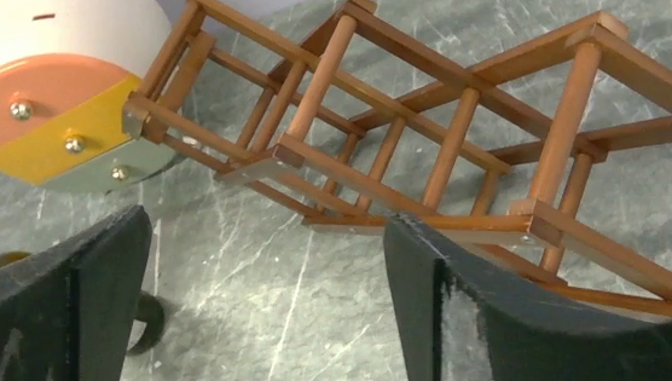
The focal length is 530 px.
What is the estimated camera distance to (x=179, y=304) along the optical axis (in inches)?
23.47

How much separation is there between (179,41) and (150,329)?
1.060ft

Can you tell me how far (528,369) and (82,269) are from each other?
0.080 metres

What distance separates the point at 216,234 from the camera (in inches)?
24.16

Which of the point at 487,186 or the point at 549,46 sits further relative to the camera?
the point at 487,186

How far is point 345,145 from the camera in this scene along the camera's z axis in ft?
1.896

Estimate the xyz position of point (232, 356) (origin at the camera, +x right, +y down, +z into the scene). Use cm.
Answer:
(-10.9, 17.2, 55.1)

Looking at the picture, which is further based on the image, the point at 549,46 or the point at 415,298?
the point at 549,46

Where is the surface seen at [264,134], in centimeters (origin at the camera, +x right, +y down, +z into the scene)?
(-6.0, -4.6, 42.9)

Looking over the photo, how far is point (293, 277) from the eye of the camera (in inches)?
22.01

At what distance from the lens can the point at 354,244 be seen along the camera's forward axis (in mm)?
547

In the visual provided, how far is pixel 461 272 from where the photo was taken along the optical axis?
0.097m

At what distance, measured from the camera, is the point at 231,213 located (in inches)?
24.29

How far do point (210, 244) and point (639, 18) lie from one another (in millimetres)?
507

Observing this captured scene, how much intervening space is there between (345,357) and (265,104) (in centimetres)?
26.3

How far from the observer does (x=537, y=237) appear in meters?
0.276

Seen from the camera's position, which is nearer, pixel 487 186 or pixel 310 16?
pixel 487 186

